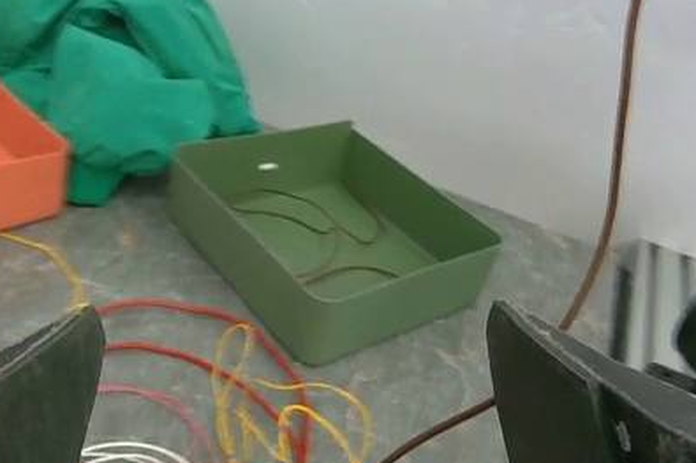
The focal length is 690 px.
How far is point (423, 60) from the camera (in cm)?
69.3
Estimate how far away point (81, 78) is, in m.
0.532
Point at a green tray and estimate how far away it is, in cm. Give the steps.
Pixel: (346, 252)
Edges: (194, 143), (429, 320)
Size in the image = sqrt((429 - 194)^2 + (320 - 143)^2) = 294 px
Actual size ≈ 22.5 cm
Distance = focal length * actual size / size in the image = 690 * 22.5 / 294 = 52.8 cm
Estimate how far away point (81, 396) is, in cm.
13.7
